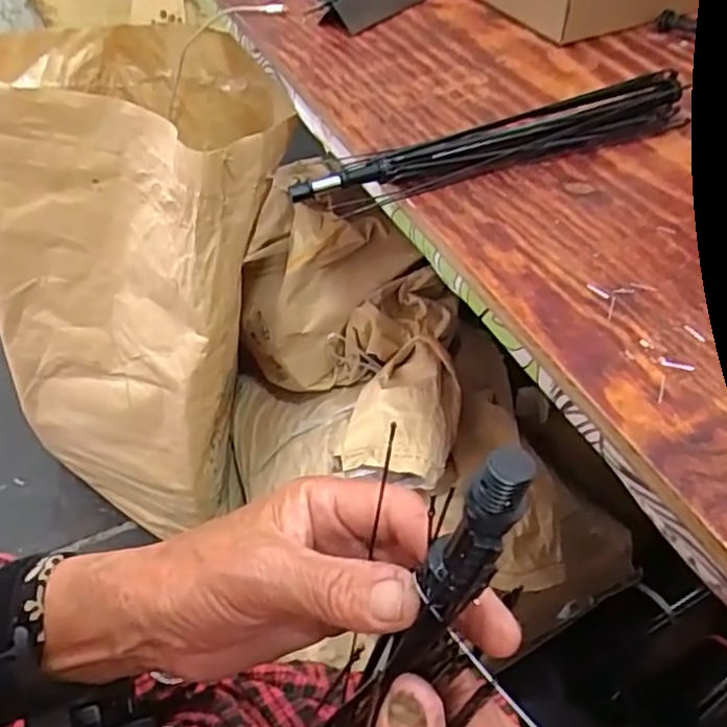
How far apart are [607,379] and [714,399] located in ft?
0.187

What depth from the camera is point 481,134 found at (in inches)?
21.03

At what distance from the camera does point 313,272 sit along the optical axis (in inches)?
32.77

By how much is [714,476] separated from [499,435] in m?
0.413

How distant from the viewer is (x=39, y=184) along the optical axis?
781 mm

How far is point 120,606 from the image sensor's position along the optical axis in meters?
0.266

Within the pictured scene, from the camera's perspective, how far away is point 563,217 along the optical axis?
490mm

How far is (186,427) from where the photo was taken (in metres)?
0.884

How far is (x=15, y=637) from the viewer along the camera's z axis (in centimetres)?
27.5

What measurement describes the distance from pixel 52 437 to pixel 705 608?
1017 millimetres

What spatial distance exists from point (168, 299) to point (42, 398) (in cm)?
35.1

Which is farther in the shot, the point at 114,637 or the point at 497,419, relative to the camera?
the point at 497,419

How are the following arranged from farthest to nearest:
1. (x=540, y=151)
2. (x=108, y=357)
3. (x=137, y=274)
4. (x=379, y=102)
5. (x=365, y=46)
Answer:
1. (x=108, y=357)
2. (x=137, y=274)
3. (x=365, y=46)
4. (x=379, y=102)
5. (x=540, y=151)

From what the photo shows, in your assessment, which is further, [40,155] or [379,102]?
[40,155]

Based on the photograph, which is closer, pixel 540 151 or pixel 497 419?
pixel 540 151

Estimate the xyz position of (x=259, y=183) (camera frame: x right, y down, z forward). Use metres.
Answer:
(-0.110, -0.191, 0.727)

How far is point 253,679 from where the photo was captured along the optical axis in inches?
17.71

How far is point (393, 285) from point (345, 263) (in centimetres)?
6.7

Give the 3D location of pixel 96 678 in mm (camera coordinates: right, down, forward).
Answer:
(-113, 133, 290)

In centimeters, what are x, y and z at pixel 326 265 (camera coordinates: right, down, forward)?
(-4.5, -12.0, 84.0)

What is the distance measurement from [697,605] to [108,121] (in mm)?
1031

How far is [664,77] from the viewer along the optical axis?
56.8 centimetres

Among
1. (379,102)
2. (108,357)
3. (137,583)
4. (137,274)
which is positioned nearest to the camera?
(137,583)
